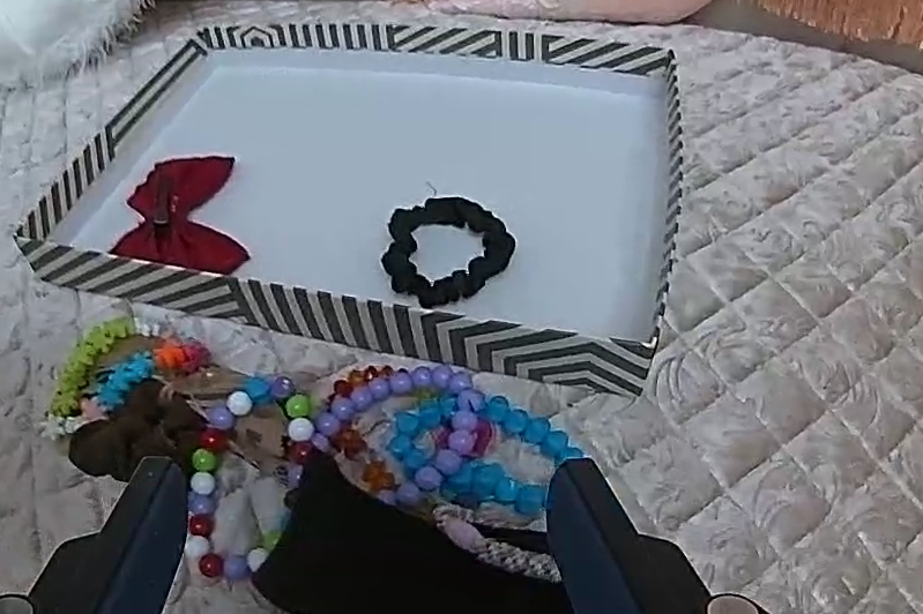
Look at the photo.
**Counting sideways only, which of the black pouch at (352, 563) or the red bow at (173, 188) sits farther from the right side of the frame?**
the red bow

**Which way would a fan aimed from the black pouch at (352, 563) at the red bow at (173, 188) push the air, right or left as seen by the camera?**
left

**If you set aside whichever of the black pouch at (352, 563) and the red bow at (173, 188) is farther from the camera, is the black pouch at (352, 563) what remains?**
yes

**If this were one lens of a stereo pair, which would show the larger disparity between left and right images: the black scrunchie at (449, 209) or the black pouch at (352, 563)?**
the black pouch

